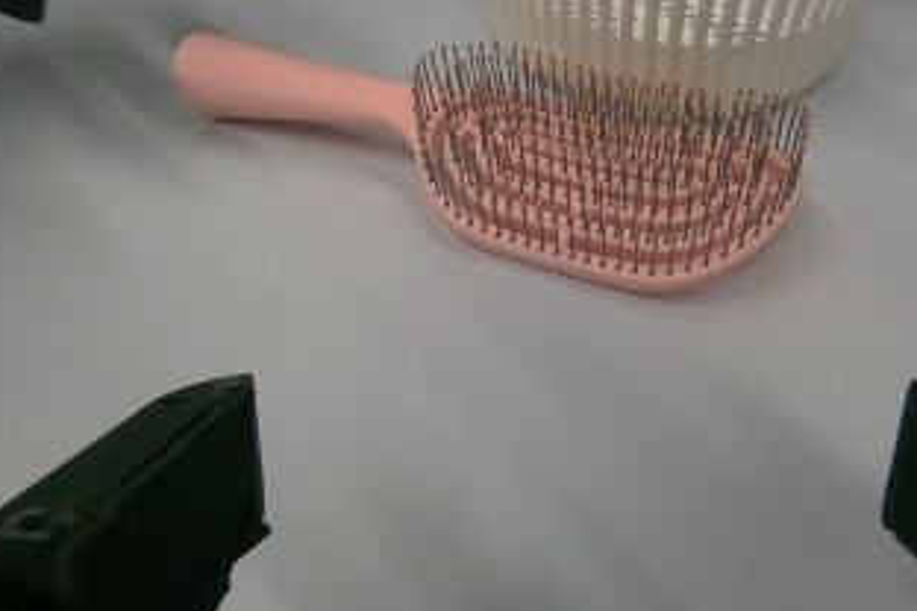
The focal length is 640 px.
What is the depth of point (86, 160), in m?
0.250
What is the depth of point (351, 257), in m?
0.204
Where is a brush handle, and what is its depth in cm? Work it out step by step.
Location: (242, 80)
Edges: (290, 118), (306, 59)
Apparent size = √((306 - 290)² + (118 - 59)²) = 61 px
Physical size ≈ 2.2 cm
Distance from the camera = focal length × physical size / apparent size = 640 × 2.2 / 61 = 23.1 cm
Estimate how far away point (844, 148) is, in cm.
21.6
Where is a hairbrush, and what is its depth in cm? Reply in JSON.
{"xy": [618, 177], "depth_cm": 19.2}
